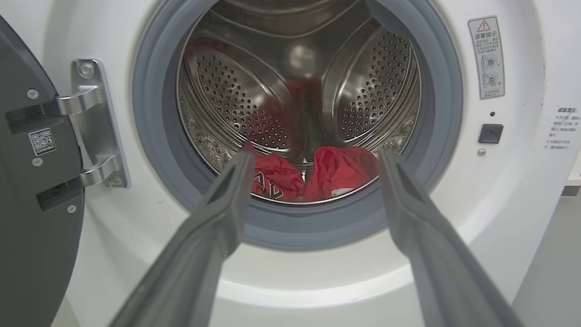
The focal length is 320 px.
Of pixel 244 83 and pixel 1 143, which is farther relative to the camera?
pixel 244 83

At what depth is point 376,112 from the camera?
0.76 m

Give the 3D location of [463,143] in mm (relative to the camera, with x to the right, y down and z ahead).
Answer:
(191, -22, 333)

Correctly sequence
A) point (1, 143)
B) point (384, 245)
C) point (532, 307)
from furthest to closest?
point (532, 307)
point (384, 245)
point (1, 143)

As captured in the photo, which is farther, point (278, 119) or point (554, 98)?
point (278, 119)

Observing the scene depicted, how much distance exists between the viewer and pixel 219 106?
0.76m

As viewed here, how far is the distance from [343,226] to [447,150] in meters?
0.16

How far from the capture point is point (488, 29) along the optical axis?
0.895ft

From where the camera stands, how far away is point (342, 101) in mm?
755

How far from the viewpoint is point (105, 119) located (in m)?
0.34

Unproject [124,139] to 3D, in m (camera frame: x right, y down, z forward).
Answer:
(-0.178, -0.026, 0.357)

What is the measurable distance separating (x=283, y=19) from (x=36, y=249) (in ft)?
1.86

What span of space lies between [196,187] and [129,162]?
0.08m

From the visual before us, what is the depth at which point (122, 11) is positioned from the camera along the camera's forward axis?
292mm

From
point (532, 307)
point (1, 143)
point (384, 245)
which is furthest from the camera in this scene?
point (532, 307)

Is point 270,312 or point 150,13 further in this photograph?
point 270,312

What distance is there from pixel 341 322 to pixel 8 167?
414 millimetres

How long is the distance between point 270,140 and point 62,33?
540 millimetres

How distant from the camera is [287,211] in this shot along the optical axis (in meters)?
0.47

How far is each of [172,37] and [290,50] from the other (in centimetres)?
43.1

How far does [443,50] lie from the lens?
0.29 meters

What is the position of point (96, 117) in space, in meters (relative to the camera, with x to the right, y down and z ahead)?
(-0.199, -0.047, 0.340)

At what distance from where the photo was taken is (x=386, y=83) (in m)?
0.73
